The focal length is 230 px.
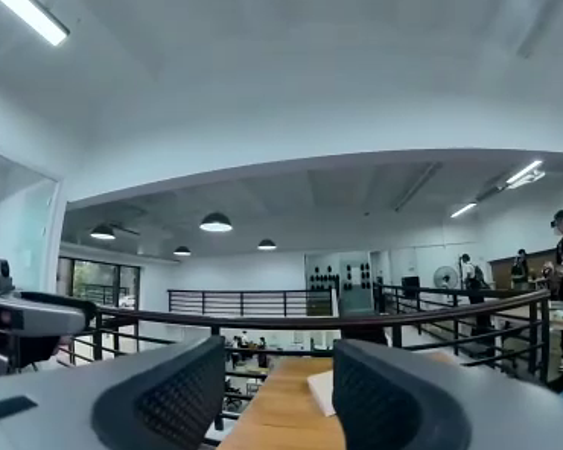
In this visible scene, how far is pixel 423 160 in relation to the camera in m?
1.619

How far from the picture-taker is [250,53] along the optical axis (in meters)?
2.039

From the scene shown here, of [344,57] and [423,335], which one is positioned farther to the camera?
[423,335]

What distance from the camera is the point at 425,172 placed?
4.441 m

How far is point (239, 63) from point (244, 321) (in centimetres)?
238.9

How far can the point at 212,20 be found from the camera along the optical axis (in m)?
1.809

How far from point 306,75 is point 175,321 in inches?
93.00

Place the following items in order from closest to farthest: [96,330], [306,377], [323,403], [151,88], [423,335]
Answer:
[323,403], [306,377], [96,330], [151,88], [423,335]

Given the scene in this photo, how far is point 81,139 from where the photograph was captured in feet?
7.469

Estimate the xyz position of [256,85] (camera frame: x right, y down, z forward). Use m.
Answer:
(-0.232, -1.290, 1.931)

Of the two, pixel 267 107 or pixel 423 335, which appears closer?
pixel 267 107

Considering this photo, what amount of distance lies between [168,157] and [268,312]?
629.5cm

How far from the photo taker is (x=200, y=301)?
7.461 m

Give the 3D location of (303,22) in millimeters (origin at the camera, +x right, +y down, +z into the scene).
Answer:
(222, -2051, 1871)

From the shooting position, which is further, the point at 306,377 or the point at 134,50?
the point at 134,50

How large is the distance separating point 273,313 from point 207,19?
7.284m

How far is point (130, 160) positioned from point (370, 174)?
4.535m

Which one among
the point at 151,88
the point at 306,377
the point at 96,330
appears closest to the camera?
the point at 306,377

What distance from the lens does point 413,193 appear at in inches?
210.58

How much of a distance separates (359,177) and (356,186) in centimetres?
47.8

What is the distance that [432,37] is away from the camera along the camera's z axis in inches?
67.68

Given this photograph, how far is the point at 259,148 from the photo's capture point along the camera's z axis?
1.748 metres

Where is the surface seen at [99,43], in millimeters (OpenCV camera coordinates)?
(-1992, -1999, 1726)
